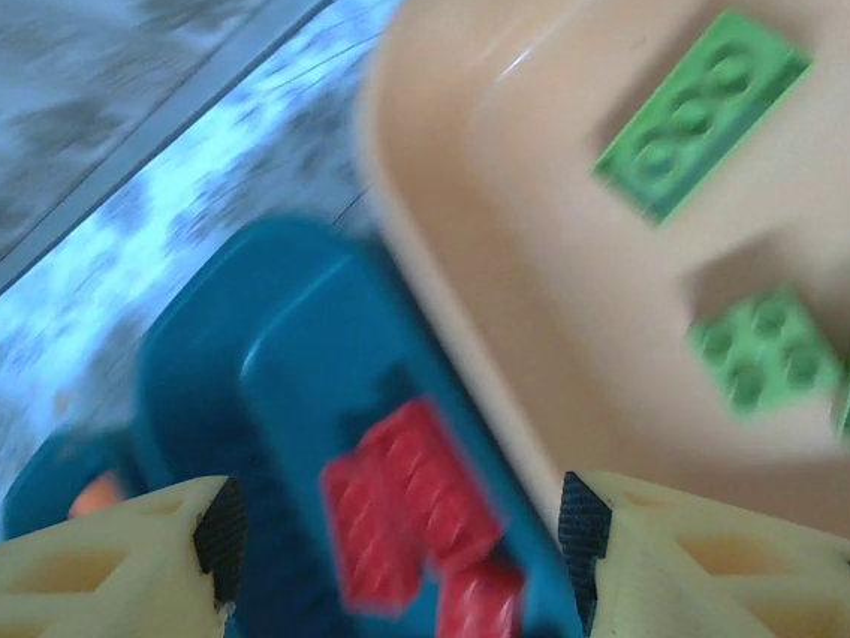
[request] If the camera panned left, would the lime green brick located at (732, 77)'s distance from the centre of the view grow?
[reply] Yes
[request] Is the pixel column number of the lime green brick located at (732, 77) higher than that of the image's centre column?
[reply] Yes
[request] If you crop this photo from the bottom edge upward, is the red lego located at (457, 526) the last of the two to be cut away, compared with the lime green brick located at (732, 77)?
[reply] No
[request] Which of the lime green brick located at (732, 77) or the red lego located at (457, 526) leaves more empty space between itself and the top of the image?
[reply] The red lego
